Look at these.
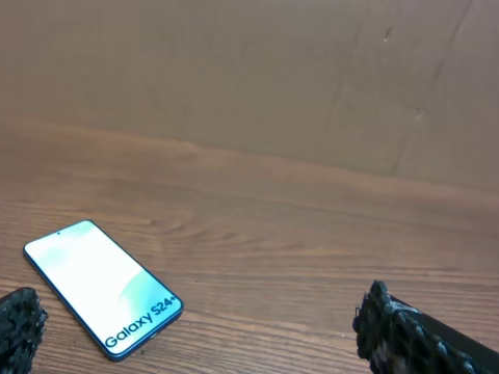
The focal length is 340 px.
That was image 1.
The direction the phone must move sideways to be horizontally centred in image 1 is right.
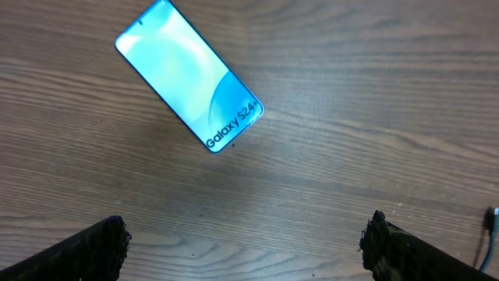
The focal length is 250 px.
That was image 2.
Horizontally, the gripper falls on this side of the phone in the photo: right
